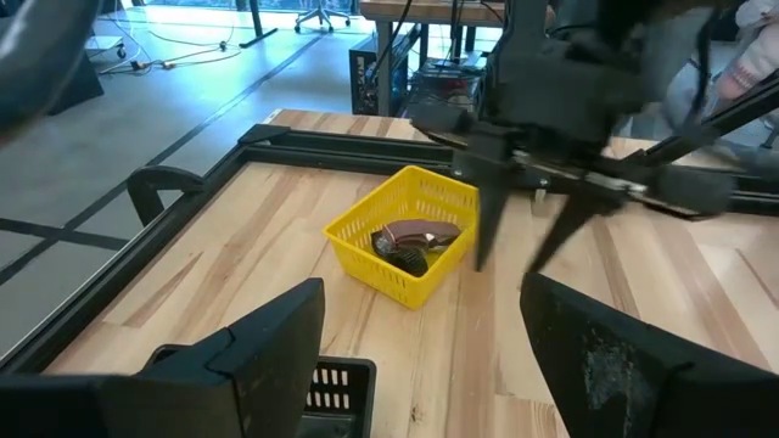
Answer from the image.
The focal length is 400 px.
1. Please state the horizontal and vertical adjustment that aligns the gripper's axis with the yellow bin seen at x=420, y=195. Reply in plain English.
The sideways and vertical offset from the gripper's axis to the yellow bin seen at x=420, y=195 is 2.2 cm to the right and 7.3 cm down.
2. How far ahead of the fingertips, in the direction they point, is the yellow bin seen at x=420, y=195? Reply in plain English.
Measured along the approach axis, the fingertips are short of the yellow bin seen at x=420, y=195 by 35.2 cm.
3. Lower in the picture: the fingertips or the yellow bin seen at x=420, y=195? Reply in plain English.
The fingertips are lower in the picture.
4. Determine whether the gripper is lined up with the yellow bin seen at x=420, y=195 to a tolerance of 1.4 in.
No.
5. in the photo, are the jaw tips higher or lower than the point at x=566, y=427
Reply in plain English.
The jaw tips are higher in the photo.
